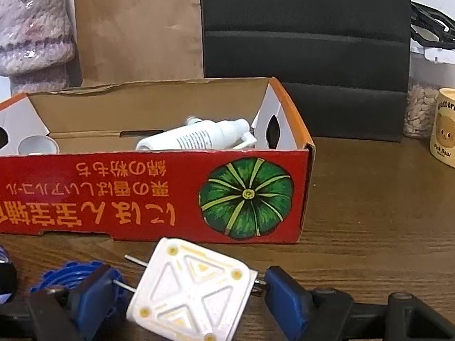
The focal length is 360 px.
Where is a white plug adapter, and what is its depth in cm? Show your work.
Pixel: (192, 298)
Endpoints: (142, 275), (242, 315)
Span in pixels = √((242 − 142)² + (315 − 275)²) = 108 px
True span ≈ 3.8 cm
Depth = focal length × true span ÷ span in pixels = 360 × 3.8 ÷ 108 = 12.7 cm
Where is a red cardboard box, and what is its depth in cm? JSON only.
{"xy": [113, 197], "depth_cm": 23.0}
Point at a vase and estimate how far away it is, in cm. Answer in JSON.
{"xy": [29, 34], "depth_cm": 43.8}
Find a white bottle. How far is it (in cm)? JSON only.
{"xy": [195, 137], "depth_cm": 23.3}
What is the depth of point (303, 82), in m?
0.396
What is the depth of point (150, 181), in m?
0.220
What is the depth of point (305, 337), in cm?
7.1
